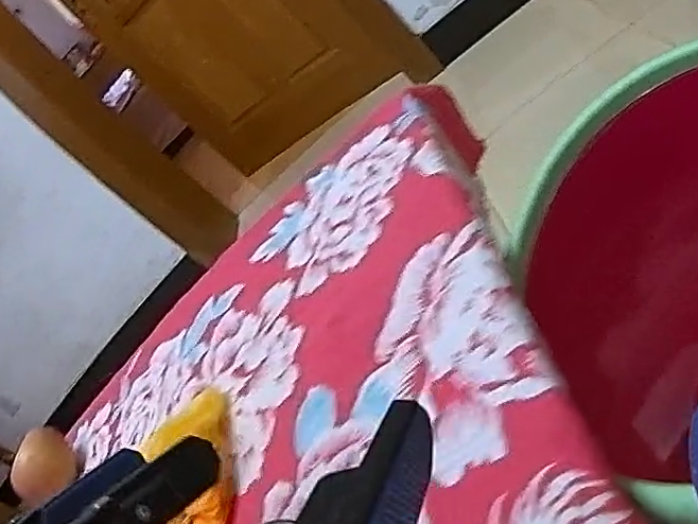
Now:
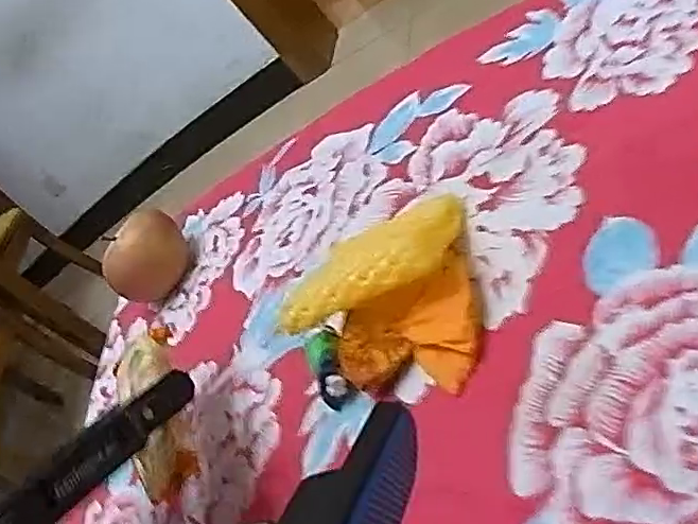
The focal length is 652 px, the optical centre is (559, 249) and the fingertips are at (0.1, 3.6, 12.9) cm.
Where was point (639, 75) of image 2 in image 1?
[343, 253]
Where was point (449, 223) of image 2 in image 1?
[208, 413]
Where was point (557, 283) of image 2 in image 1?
[278, 450]
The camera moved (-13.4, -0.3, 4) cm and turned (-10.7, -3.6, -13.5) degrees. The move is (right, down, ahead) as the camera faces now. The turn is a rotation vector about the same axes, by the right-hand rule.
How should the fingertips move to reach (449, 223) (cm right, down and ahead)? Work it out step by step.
Match in image 1: (208, 413)
Lens distortion: too large to triangulate
Depth ~ 30.1 cm
Right of the camera = (x - centre x) * depth / focal length = (449 - 559) * 30.1 / 652 = -5.1 cm
Down from the camera = (y - centre y) * depth / focal length = (223 - 249) * 30.1 / 652 = -1.2 cm
Offset = (right, down, depth) - fingertips = (-5.1, -1.2, 30.1) - (0.1, 3.6, 12.9) = (-5.2, -4.8, 17.2) cm
Is that point where the fingertips would close? no
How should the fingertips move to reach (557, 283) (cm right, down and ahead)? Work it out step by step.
Match in image 1: (278, 450)
Lens distortion: too large to triangulate
Depth ~ 27.5 cm
Right of the camera = (x - centre x) * depth / focal length = (557 - 559) * 27.5 / 652 = -0.1 cm
Down from the camera = (y - centre y) * depth / focal length = (283 - 249) * 27.5 / 652 = 1.4 cm
Offset = (right, down, depth) - fingertips = (-0.1, 1.4, 27.5) - (0.1, 3.6, 12.9) = (-0.2, -2.2, 14.6) cm
Is that point where the fingertips would close? no
